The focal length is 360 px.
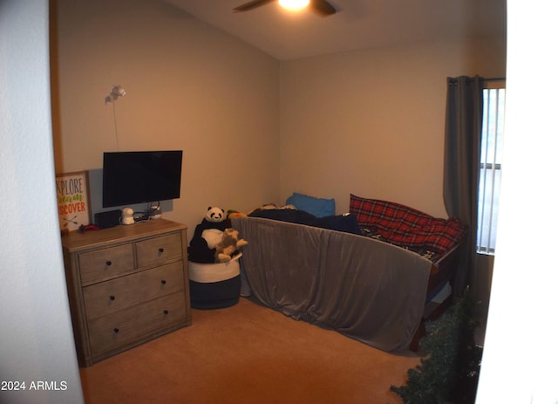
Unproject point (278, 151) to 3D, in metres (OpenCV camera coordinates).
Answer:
(-0.01, -0.67, 4.77)

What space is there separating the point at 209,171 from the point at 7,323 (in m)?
3.22

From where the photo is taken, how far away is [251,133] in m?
4.33

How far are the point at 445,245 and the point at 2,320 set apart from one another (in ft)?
10.1

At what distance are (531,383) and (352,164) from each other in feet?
11.9

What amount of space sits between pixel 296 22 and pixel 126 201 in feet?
7.52

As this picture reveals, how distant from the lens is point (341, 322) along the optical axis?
2949 millimetres

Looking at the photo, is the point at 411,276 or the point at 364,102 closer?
the point at 411,276

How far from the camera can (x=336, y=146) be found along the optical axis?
425 centimetres

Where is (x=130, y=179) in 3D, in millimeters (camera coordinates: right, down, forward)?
(-1240, -189, 3010)

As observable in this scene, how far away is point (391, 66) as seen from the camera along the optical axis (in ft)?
12.1

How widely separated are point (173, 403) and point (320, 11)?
280 centimetres

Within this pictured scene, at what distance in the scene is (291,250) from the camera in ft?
10.6

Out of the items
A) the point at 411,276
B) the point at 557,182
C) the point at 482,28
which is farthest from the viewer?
the point at 482,28

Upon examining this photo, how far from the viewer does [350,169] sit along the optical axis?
164 inches

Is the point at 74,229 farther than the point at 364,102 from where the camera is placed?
No

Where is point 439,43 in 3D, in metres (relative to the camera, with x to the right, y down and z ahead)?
(1.51, -1.48, 3.38)

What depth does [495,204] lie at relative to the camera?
3.24 meters

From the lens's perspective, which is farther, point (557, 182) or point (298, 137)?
point (298, 137)

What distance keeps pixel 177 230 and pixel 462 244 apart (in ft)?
8.17

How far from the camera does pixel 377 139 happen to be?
3.90 meters

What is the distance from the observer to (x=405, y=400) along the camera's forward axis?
63.9 inches

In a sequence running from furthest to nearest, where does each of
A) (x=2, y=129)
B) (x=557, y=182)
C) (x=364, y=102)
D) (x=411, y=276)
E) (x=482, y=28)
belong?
(x=364, y=102) → (x=482, y=28) → (x=411, y=276) → (x=2, y=129) → (x=557, y=182)
